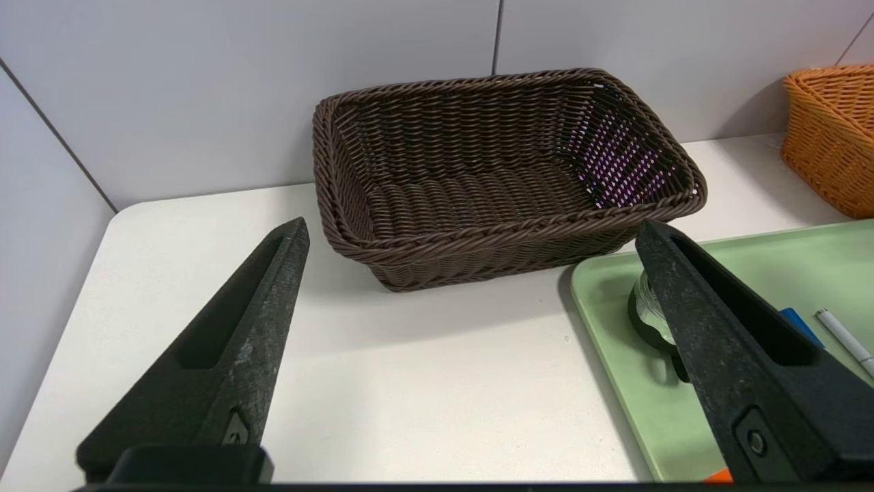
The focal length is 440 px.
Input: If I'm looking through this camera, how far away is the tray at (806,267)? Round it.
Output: The z-distance from the camera to the tray at (806,267) is 41 centimetres.
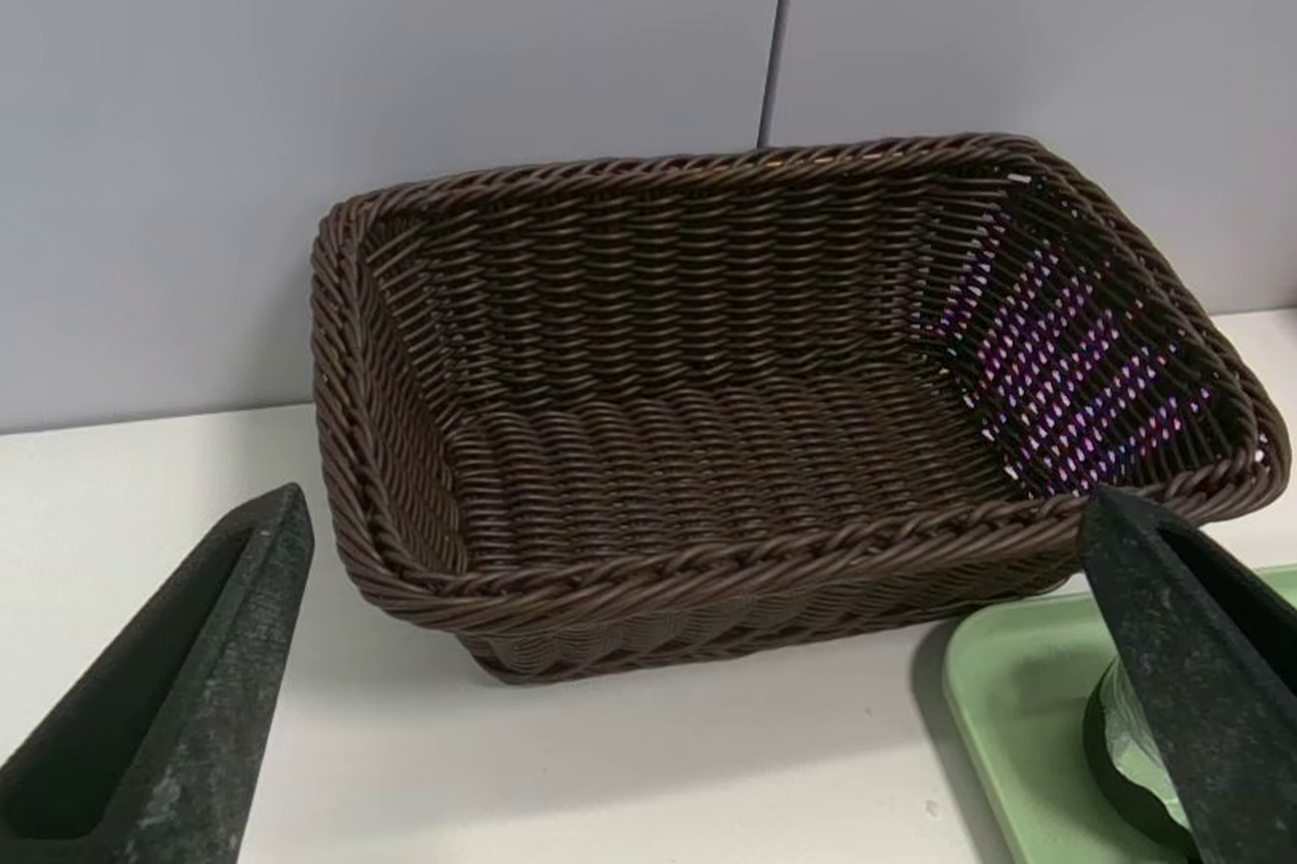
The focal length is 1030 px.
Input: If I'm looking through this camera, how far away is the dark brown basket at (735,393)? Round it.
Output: The z-distance from the camera to the dark brown basket at (735,393) is 46 centimetres.
